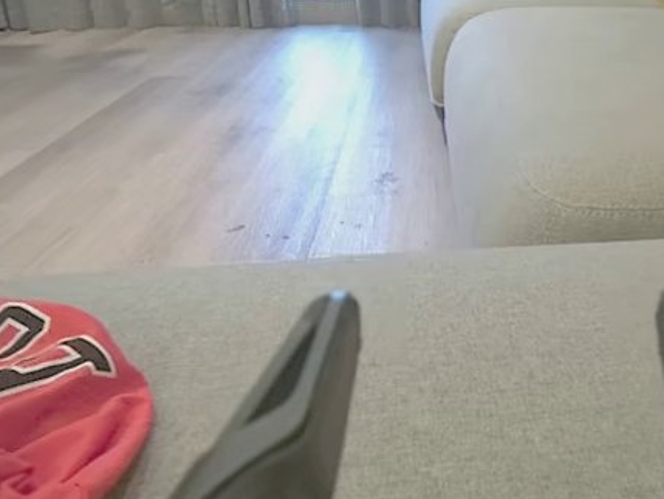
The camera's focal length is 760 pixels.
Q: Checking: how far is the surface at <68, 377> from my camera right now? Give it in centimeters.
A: 31 cm.
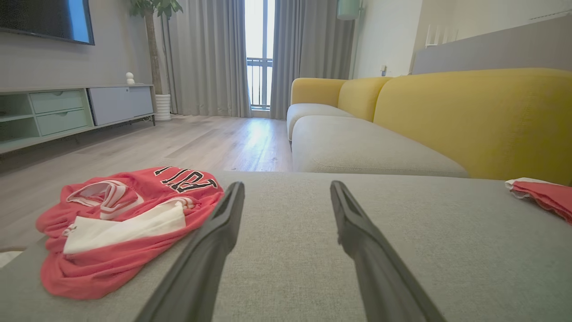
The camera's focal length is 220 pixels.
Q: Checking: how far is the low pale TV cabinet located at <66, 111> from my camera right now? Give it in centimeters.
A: 160 cm.
